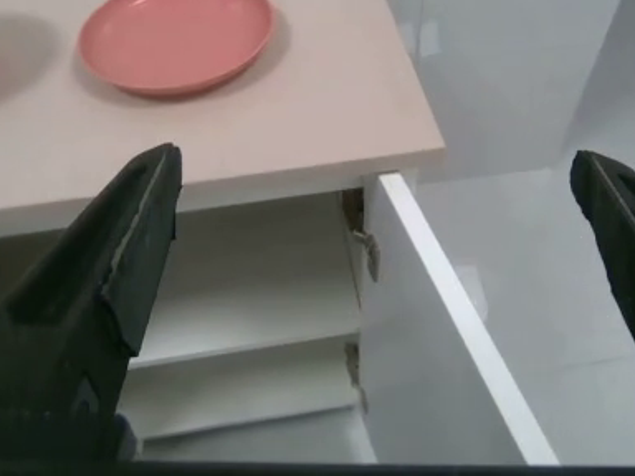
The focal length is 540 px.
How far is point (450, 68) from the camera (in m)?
1.127
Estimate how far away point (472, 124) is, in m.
1.276
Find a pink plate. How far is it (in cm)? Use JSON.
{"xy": [171, 38], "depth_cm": 50.2}
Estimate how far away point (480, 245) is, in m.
1.258
